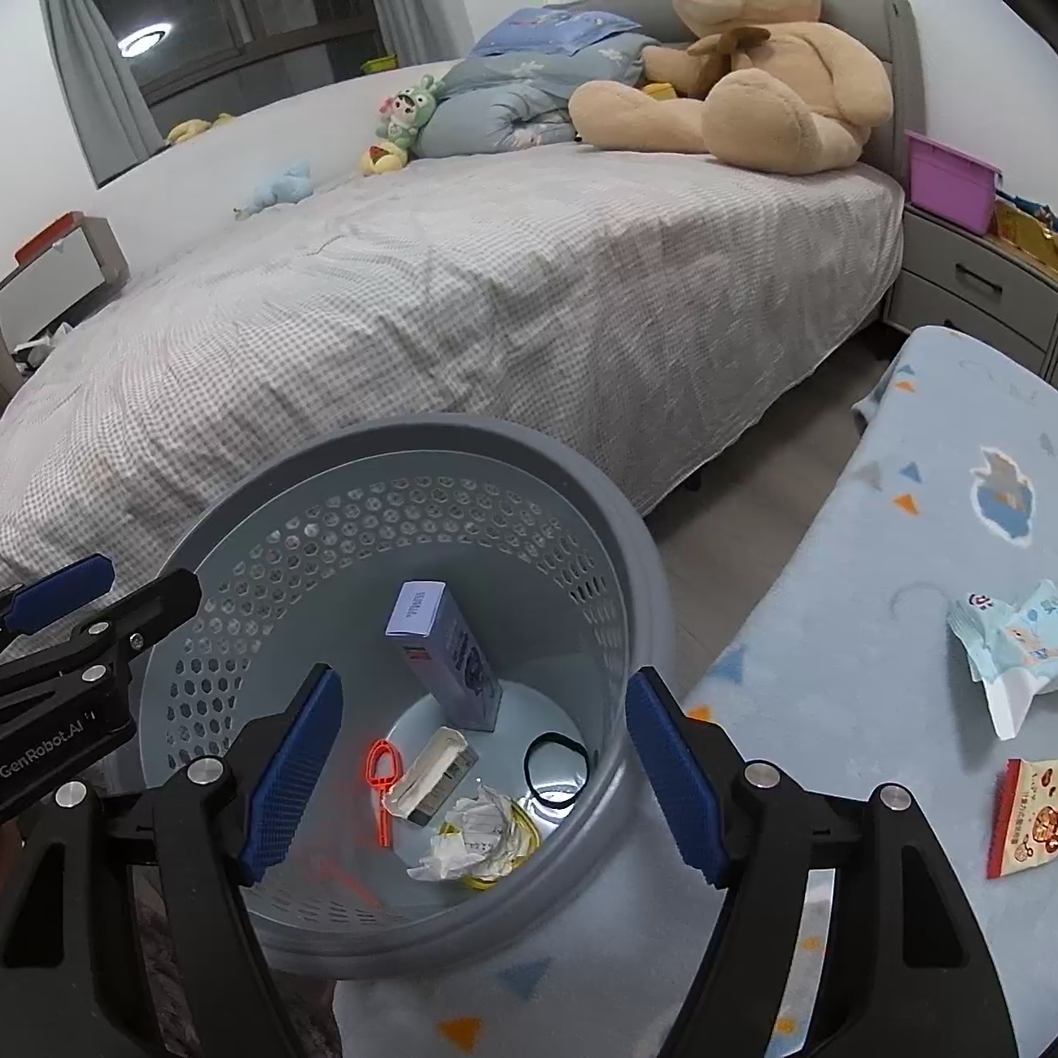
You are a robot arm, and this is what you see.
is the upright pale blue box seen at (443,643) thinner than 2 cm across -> Nope
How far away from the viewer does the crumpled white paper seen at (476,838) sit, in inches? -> About 12.0 in
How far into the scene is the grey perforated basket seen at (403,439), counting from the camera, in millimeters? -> About 268 mm
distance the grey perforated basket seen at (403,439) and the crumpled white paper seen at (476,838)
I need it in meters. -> About 0.266 m
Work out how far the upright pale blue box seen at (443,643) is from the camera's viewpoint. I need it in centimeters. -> About 32.5 cm
